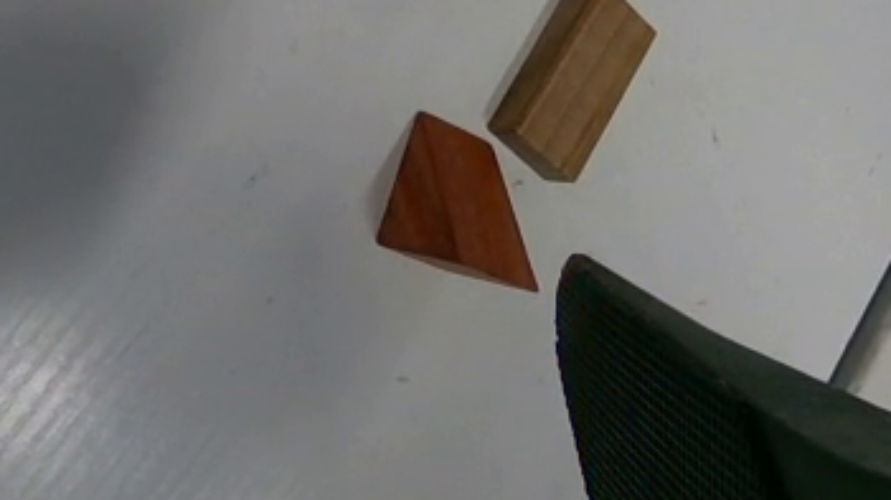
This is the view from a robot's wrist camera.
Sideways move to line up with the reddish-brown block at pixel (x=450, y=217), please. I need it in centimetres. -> Right: 4.4 centimeters.
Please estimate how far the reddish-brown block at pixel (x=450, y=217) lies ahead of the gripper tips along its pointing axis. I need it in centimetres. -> About 7.6 centimeters.
